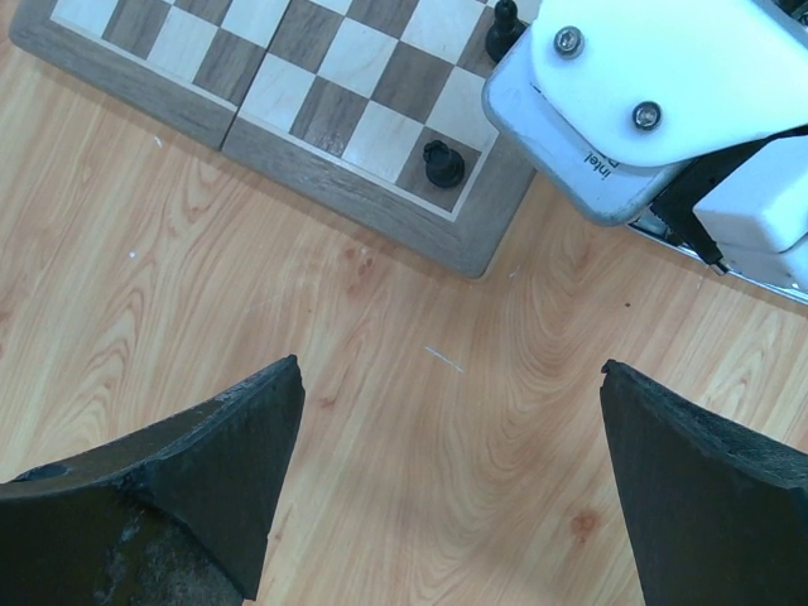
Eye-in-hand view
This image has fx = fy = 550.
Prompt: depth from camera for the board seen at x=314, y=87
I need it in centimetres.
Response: 26.0 cm.

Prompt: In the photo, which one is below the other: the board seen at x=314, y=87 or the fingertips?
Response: The fingertips.

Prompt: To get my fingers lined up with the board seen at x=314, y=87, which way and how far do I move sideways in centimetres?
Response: Left by 6.7 cm.

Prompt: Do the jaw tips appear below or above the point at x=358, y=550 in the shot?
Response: Above.

